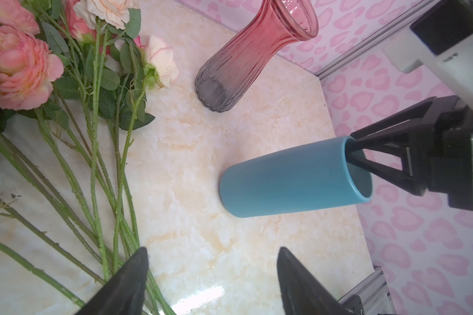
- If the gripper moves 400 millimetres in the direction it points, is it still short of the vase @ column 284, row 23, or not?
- No.
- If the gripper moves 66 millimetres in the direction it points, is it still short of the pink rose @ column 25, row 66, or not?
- Yes.
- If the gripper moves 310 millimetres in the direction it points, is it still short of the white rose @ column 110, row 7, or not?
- No.
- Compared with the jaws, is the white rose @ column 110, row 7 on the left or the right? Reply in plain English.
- Horizontally, the white rose @ column 110, row 7 is offset from the gripper to the left.
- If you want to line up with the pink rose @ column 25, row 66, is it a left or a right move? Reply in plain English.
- Horizontally, the pink rose @ column 25, row 66 is offset from the gripper to the left.
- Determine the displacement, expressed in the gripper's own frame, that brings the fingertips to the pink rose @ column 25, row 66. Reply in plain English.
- The TCP reaches the pink rose @ column 25, row 66 after a tool-frame translation of 176 millimetres to the left, 83 millimetres up and 130 millimetres forward.
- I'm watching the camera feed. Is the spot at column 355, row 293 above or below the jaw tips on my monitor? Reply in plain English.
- The spot at column 355, row 293 appears below the jaw tips in the picture.
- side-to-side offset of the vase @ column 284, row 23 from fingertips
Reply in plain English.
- The lateral move that lines the hand up with the vase @ column 284, row 23 is 94 millimetres to the right.
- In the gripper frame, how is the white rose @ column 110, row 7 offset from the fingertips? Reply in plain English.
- Measured from the fingertips in the gripper's own frame, the white rose @ column 110, row 7 lies 132 millimetres to the left, 147 millimetres up and 240 millimetres forward.
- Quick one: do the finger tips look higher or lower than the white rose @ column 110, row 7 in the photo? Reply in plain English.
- In the photo, the finger tips appear lower than the white rose @ column 110, row 7.
